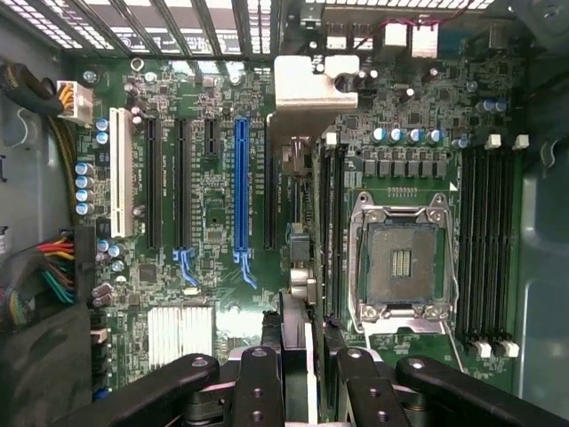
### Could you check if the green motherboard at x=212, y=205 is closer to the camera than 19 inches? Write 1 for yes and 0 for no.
1

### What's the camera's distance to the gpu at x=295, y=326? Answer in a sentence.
The gpu at x=295, y=326 sits about 5.3 inches away.

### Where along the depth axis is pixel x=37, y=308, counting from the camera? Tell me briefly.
Roughly 7.7 inches from the viewpoint.

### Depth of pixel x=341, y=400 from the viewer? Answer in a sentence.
Pixel x=341, y=400 sits about 3.7 inches away.

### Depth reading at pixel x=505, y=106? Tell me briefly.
Looks like 9.7 inches.

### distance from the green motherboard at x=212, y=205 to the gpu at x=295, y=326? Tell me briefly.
Around 5.3 inches.

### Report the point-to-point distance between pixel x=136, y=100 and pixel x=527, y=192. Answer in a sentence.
That's roughly 11.4 inches.

